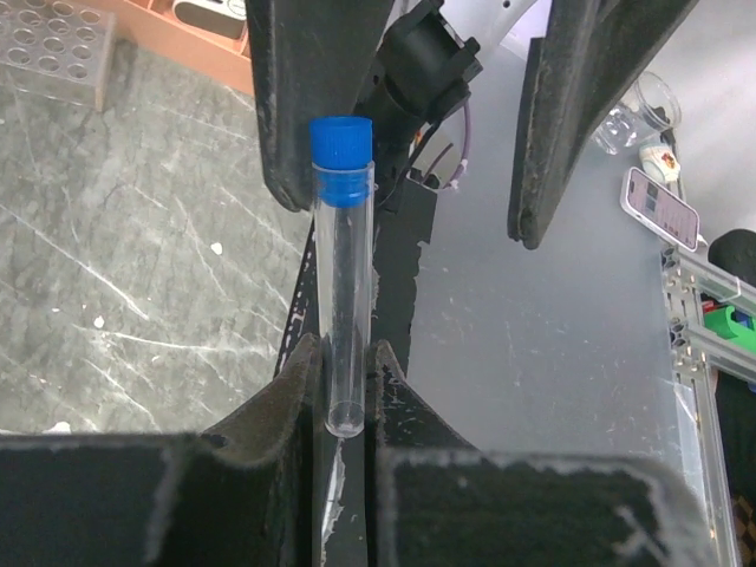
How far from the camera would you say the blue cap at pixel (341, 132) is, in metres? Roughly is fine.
0.10 metres
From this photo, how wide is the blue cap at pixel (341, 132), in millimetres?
12 millimetres
